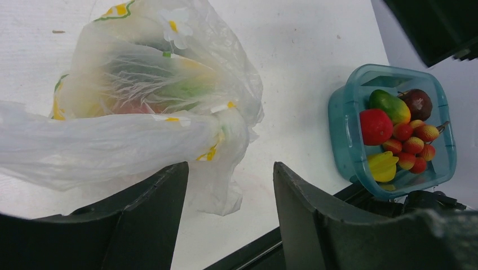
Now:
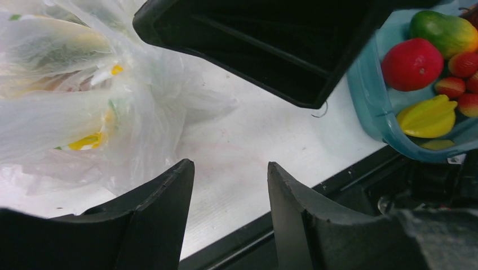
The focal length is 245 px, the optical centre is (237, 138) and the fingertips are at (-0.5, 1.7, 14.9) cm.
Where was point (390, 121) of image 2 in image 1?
[364, 165]
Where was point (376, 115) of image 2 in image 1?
[355, 161]
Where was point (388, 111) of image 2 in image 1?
[364, 159]
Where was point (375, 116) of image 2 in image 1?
[354, 161]
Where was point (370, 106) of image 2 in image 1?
[351, 154]
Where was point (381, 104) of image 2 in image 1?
[359, 153]
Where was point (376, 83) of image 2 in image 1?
[356, 136]
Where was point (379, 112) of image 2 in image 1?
[356, 159]
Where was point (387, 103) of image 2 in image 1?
[363, 152]
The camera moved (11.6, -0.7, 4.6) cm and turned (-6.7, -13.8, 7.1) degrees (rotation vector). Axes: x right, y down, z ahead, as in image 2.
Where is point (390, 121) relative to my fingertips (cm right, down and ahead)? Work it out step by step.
In image 1: (364, 165)
Lens distortion: small
With the camera's turn undone = (364, 165) rotated by (6.7, 13.8, -7.1) degrees = (452, 116)
Shift in x = 452 - 390 = 62 px
Pixels from centre = 452 - 237 = 215 px
Depth = (focal length * move right - pixels from centre * move ahead) / shift = (245 * 11.6 - 215 * 4.6) / 62 = (2842 - 989) / 62 = 1853 / 62 = 29.9 cm
Right of the camera: about 18.9 cm
Down from the camera: about -2.1 cm
From the fingertips = (right, down, depth) - fingertips = (18.9, -2.1, 29.9) - (-0.5, 1.7, 14.9) = (19.4, -3.8, 15.0) cm
If I closed now, would that point be between the fingertips? no
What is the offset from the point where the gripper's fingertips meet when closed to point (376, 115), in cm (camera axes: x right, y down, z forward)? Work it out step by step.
In image 1: (355, 161)
Lens distortion: small
With the camera's turn undone = (355, 161) rotated by (6.7, 13.8, -7.1) degrees = (439, 112)
Shift in x = 439 - 376 = 63 px
Pixels from centre = 439 - 237 = 202 px
Depth = (focal length * move right - pixels from centre * move ahead) / shift = (245 * 11.6 - 202 * 4.6) / 63 = (2842 - 929.2) / 63 = 1912.8 / 63 = 30.4 cm
Right of the camera: about 17.5 cm
Down from the camera: about -2.9 cm
From the fingertips = (right, down, depth) - fingertips = (17.5, -2.9, 30.4) - (-0.5, 1.7, 14.9) = (18.0, -4.6, 15.5) cm
If I closed now, would that point be between the fingertips? no
